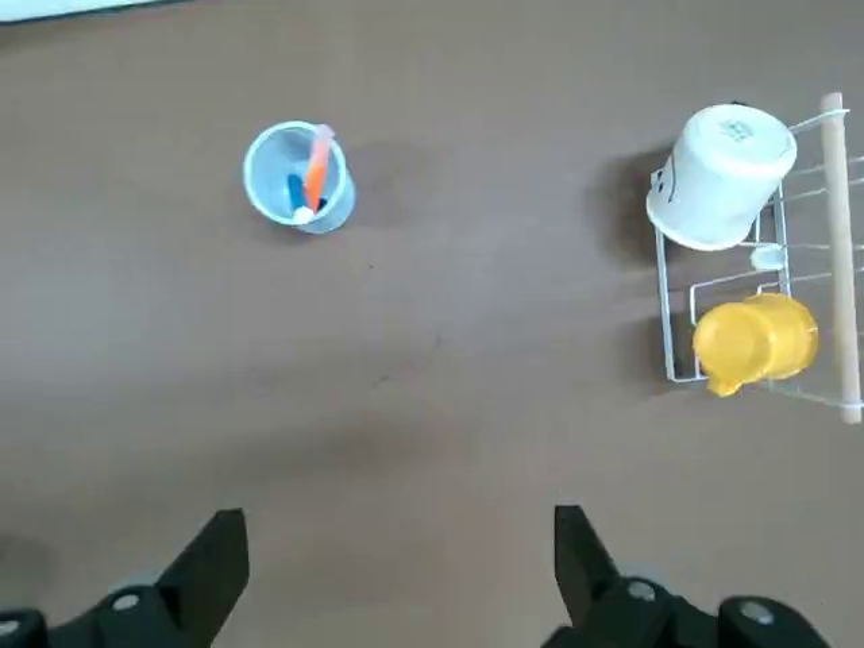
- wrist cam up-down from the gripper's centerline to the yellow cup at 763,336: Up 0.7 inches.
- fingertip-to-blue cup at 280,151 distance: 16.3 inches.
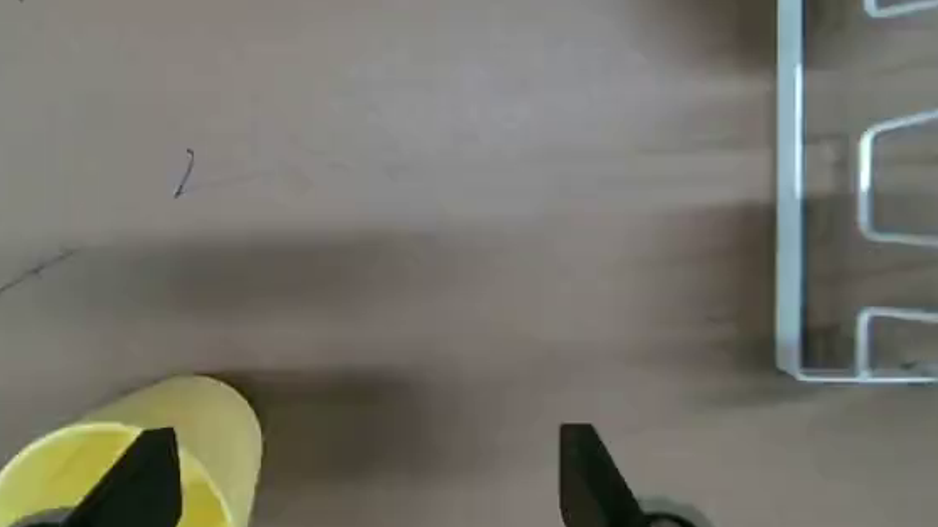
- wrist cam up-down from the gripper's centerline to the yellow cup at 51,475: Down 1.6 inches.
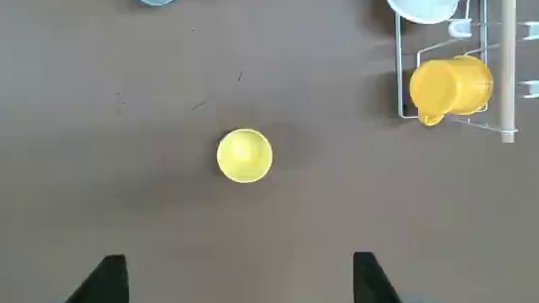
- wrist cam up-down from the gripper's centerline to the yellow cup at 445,86: Up 2.4 inches.
